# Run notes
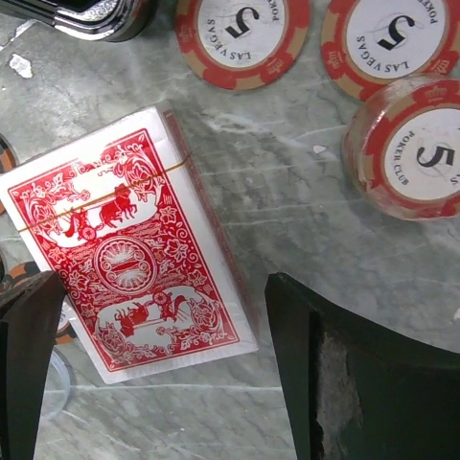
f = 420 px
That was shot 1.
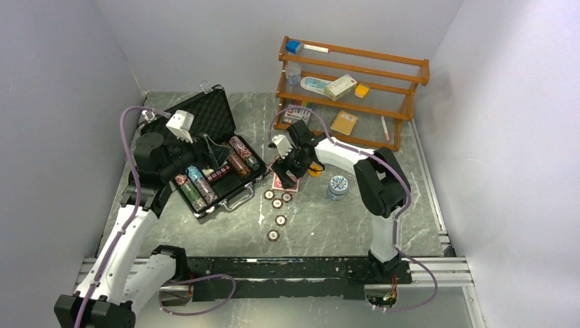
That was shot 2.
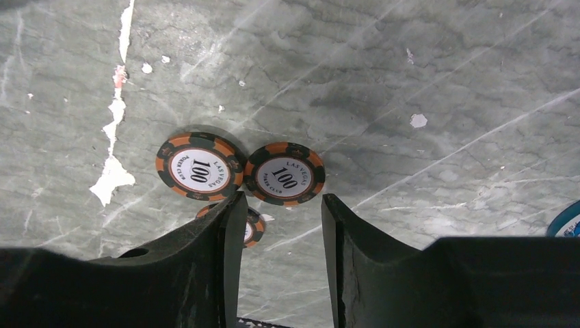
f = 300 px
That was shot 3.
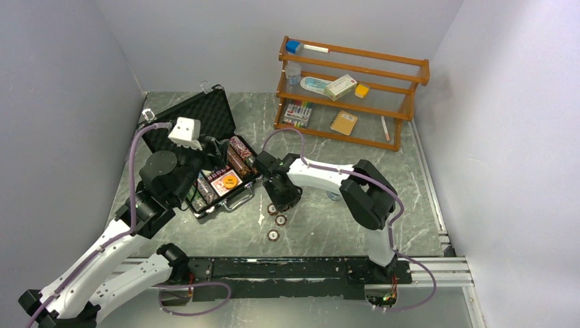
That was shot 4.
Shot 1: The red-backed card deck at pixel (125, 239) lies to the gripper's left.
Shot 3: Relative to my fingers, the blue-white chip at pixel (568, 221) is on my right.
